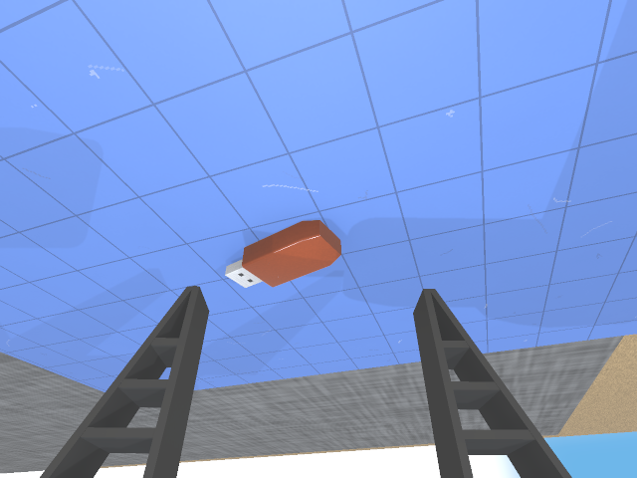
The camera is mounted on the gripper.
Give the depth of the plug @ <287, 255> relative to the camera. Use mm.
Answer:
138 millimetres
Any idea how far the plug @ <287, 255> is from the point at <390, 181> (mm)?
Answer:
44 millimetres
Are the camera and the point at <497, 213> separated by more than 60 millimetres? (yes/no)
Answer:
yes
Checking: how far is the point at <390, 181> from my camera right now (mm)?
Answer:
123 millimetres
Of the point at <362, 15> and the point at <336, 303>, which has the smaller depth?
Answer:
the point at <362, 15>
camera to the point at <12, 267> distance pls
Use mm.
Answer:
159 millimetres
